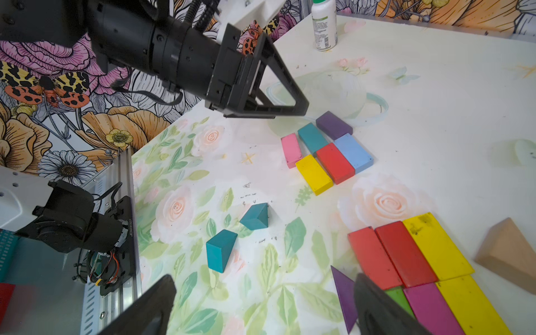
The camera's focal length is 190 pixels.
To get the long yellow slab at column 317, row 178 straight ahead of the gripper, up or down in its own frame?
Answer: Move the gripper down.
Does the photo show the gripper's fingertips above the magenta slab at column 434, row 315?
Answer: Yes.
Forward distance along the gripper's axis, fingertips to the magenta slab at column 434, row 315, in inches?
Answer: Still 1.5 inches.
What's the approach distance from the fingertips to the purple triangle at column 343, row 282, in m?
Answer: Approximately 0.067 meters.
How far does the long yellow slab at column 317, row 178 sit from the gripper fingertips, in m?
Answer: Distance is 0.209 meters.
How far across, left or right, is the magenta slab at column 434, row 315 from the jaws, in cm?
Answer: That's 15.5 centimeters to the right.
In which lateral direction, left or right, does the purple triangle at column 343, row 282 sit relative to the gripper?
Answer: Hmm, right.
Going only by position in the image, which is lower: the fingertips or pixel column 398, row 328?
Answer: Pixel column 398, row 328 is lower in the image.
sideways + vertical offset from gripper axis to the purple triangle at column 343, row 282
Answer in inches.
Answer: Shift 3.3 inches to the right and 3.6 inches down.
